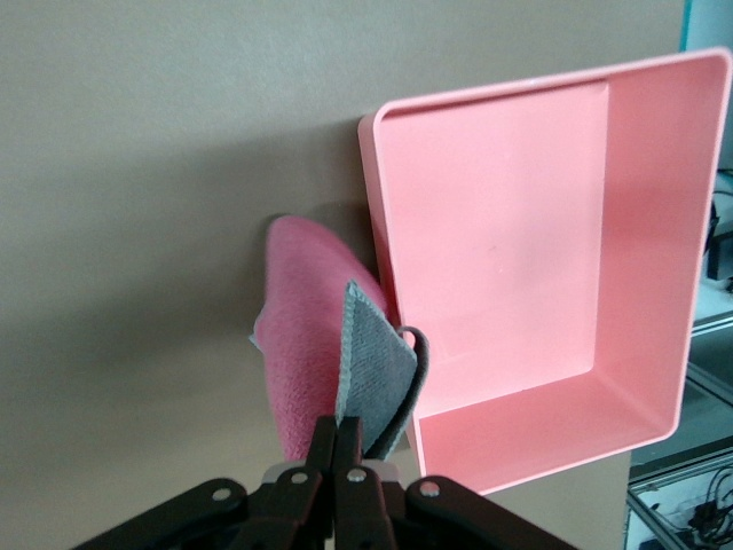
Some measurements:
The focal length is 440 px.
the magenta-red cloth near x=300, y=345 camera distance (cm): 19.7
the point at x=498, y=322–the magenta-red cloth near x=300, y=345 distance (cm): 28.5
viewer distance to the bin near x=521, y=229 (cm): 40.3
